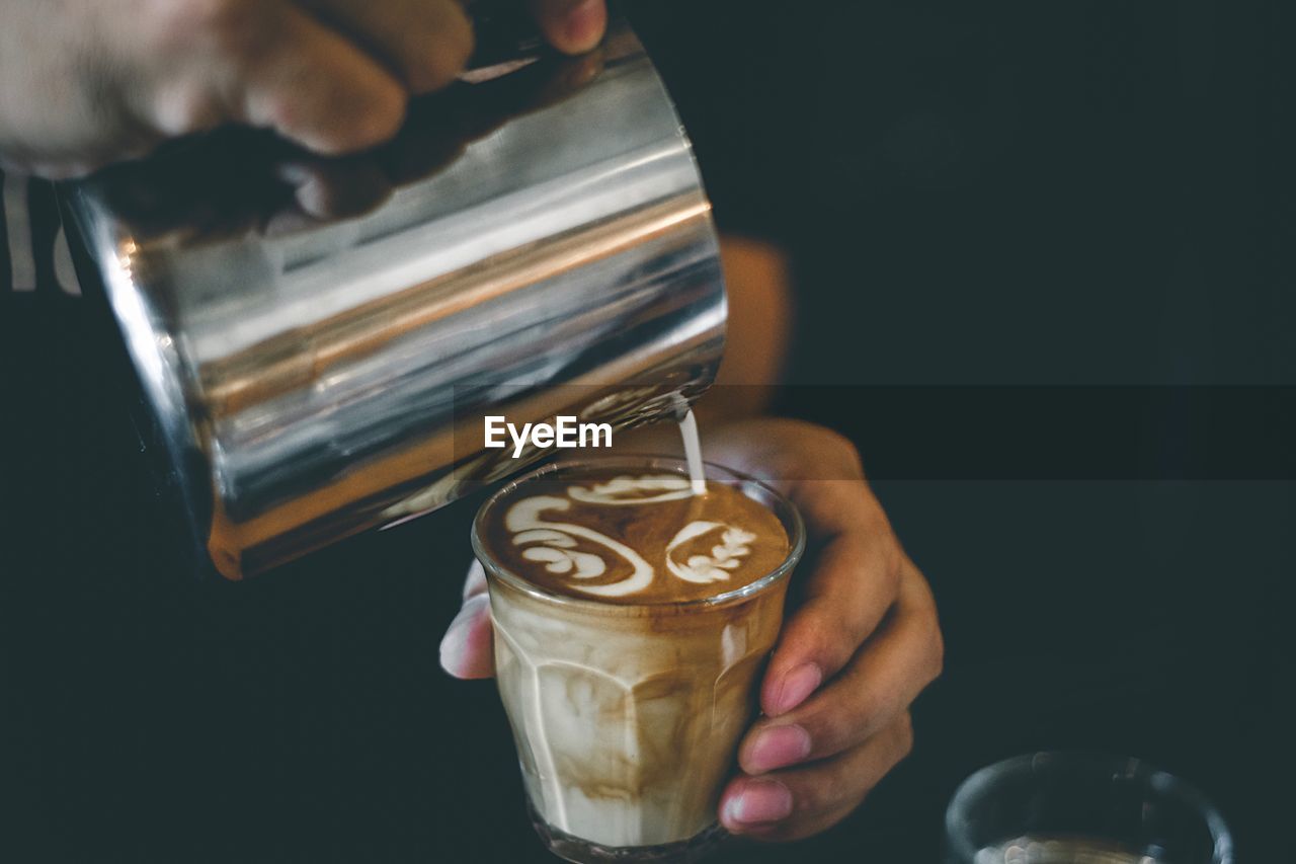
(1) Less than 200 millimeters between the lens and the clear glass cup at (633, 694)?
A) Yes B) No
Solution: B
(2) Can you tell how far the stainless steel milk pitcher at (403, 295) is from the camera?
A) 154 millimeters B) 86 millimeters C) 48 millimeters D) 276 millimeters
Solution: D
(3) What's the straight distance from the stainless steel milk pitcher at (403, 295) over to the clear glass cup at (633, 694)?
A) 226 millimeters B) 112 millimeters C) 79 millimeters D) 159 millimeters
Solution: B
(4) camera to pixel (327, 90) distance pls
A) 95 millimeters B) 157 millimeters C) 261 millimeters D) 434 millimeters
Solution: C
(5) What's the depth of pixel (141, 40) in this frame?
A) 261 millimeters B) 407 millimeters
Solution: A
